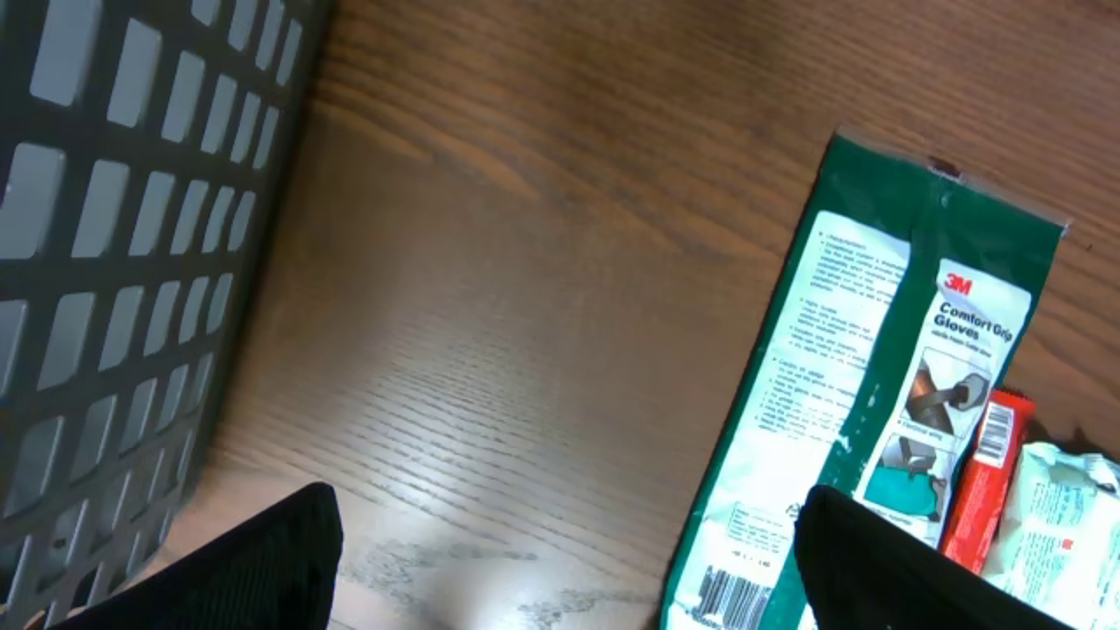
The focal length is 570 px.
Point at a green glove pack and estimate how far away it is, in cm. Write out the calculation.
Location: (875, 403)
Edges: (744, 377), (961, 460)
Span in pixels = √((961 − 744)² + (460 − 377)²) = 232 px
True span ≈ 12.3 cm
Distance from the camera = focal length × true span ÷ span in pixels = 570 × 12.3 ÷ 232 = 30.2 cm
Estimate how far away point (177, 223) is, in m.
0.186
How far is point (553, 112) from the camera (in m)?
0.288
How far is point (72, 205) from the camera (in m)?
0.137
